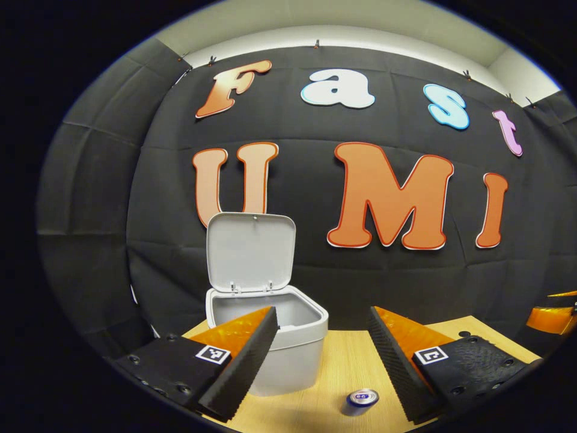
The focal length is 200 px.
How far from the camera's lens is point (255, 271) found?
435 millimetres

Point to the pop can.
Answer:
(362,399)

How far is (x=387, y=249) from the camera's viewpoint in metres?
0.472

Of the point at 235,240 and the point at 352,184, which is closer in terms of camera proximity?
the point at 235,240

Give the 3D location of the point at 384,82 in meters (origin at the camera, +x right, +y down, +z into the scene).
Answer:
(0.302, -0.543, 0.449)

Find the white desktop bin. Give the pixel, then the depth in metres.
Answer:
[293, 354], 0.248 metres

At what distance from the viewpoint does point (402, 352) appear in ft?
0.194

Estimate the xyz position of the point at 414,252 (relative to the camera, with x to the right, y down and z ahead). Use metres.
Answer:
(0.353, 0.118, 0.452)

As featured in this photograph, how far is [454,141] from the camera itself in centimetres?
39.6

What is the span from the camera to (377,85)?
45.7 cm

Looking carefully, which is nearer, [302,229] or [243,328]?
[243,328]

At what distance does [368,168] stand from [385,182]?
6.4cm

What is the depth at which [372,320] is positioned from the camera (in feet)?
0.375

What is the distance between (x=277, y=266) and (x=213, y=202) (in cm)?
32.4

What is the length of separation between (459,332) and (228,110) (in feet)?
4.249

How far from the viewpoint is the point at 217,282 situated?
15.67 inches

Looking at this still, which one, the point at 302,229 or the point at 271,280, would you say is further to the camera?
the point at 302,229

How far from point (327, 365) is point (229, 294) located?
0.383 meters

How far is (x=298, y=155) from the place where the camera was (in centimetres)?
51.5
